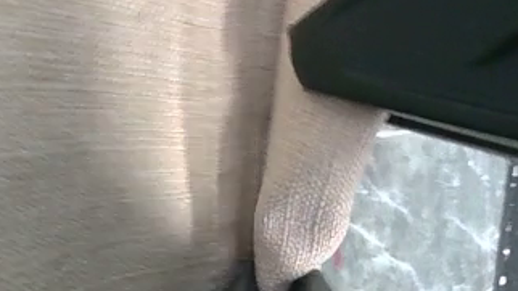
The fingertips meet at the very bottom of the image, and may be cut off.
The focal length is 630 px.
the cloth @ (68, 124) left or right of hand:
left
